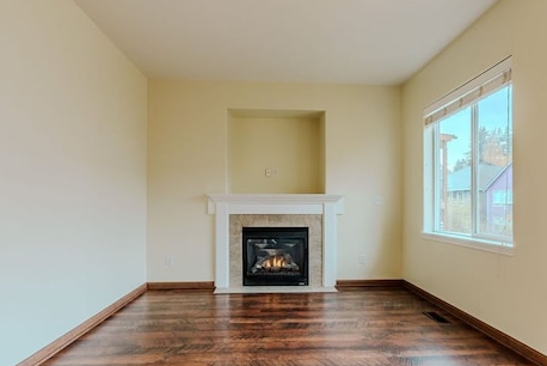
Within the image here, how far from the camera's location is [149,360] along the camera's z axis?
2.31m

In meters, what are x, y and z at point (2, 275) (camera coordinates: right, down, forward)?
(-1.52, 0.53, 2.04)

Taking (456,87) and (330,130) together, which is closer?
(456,87)

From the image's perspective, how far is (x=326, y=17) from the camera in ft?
9.61

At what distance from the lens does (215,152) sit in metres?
4.47

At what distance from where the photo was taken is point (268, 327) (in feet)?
9.65

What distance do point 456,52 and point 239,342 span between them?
10.4 feet

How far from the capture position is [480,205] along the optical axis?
2968mm

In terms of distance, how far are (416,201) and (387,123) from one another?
43.2 inches

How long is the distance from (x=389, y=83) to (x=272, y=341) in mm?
3424

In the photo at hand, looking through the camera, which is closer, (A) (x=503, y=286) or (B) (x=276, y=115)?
(A) (x=503, y=286)

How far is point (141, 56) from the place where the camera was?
3816mm

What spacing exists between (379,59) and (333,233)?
2.07 m

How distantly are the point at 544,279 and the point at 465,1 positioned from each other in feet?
6.69

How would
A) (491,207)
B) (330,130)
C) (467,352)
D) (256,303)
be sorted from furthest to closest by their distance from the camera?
(330,130)
(256,303)
(491,207)
(467,352)

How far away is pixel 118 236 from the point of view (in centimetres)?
357

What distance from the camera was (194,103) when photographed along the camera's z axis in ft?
14.8

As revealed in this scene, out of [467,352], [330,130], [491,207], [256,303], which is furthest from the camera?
[330,130]

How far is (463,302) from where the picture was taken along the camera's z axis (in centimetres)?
303

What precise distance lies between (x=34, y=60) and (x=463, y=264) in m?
3.64

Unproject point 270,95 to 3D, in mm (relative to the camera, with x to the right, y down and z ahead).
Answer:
(-26, -1074, 4504)

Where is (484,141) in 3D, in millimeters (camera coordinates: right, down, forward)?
(1777, -340, 2934)

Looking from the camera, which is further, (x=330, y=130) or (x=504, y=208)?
(x=330, y=130)
